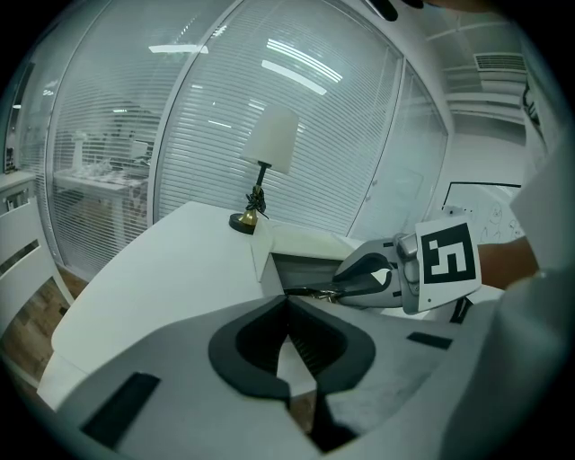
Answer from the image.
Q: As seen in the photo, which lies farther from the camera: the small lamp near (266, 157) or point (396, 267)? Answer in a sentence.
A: The farther one is the small lamp near (266, 157).
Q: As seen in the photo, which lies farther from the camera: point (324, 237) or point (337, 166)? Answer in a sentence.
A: The farther one is point (337, 166).
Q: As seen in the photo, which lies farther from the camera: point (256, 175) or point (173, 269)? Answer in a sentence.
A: The farther one is point (256, 175).
